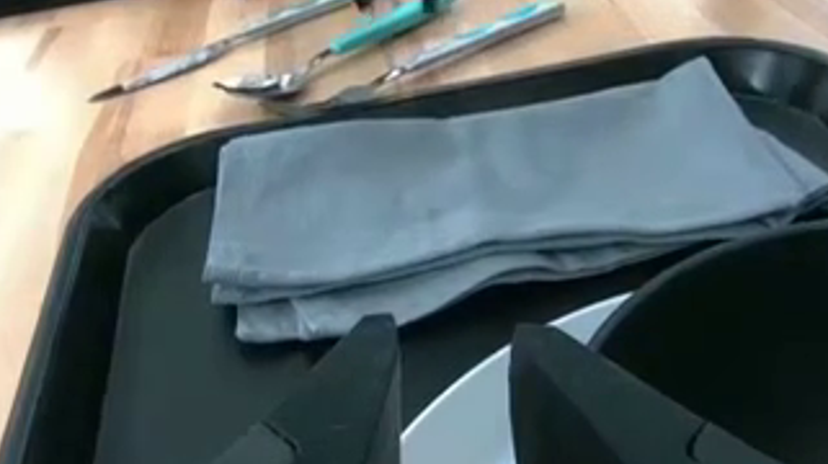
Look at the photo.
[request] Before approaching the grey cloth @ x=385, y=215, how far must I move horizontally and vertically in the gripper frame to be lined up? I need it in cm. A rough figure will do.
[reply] 1 to the left, 6 down
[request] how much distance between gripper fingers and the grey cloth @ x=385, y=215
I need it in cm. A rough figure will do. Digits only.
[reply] 23
